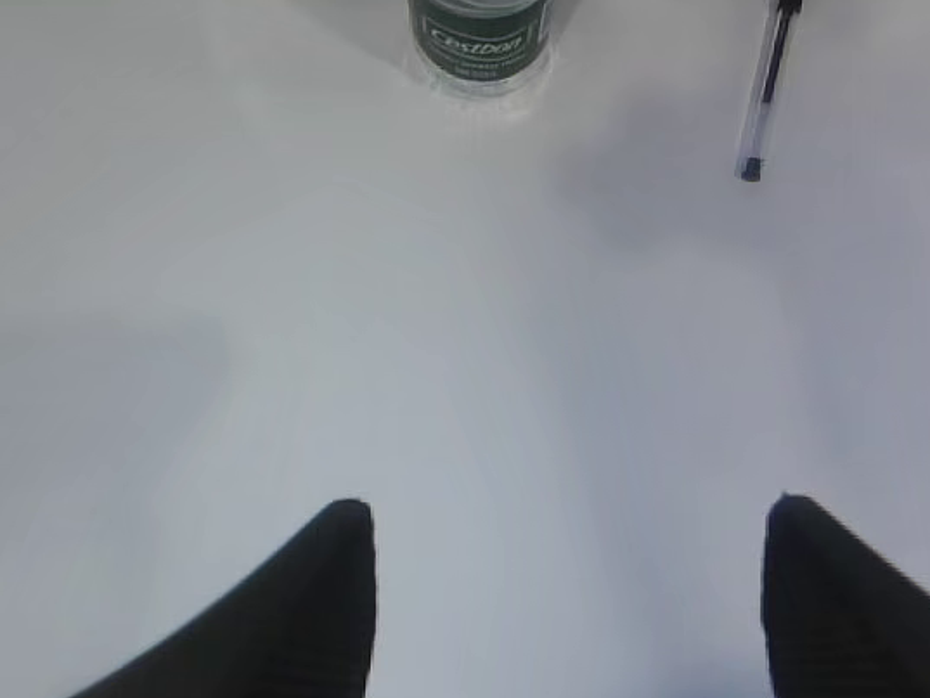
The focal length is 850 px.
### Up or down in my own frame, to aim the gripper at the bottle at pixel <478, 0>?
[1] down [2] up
2

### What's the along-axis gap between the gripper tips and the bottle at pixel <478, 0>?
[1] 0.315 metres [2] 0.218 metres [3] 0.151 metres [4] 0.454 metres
2

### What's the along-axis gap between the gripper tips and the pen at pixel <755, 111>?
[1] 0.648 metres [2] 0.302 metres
2

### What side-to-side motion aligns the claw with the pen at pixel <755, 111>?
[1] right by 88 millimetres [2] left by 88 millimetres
1

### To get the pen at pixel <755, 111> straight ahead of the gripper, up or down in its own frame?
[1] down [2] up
2

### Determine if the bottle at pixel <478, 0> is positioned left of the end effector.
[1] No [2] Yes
2

